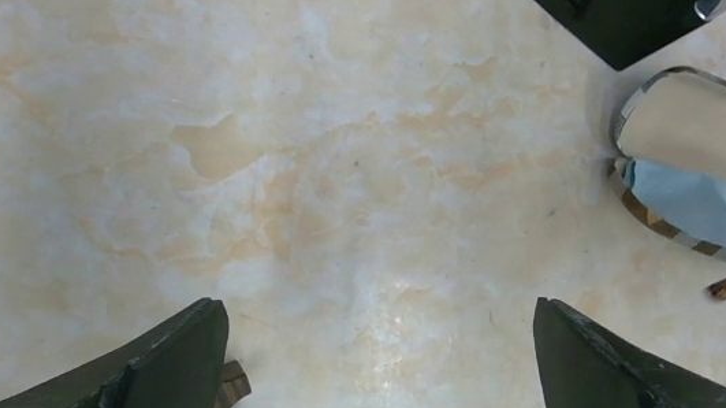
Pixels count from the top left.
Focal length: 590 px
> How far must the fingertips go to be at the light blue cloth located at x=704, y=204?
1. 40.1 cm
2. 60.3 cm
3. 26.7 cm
3
